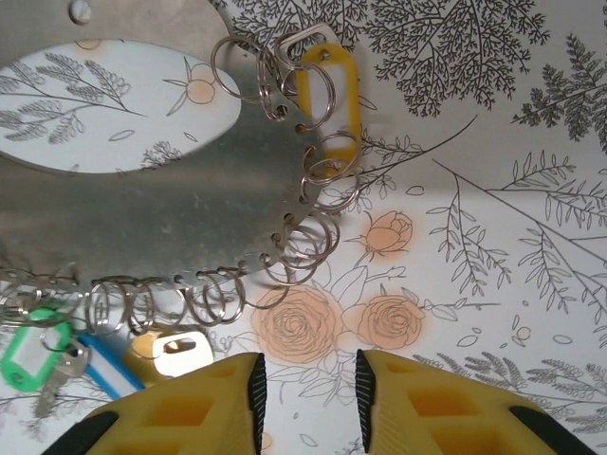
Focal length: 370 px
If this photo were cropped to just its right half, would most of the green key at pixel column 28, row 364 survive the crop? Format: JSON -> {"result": "no"}
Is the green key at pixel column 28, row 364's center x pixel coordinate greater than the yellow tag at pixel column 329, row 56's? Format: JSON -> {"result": "no"}
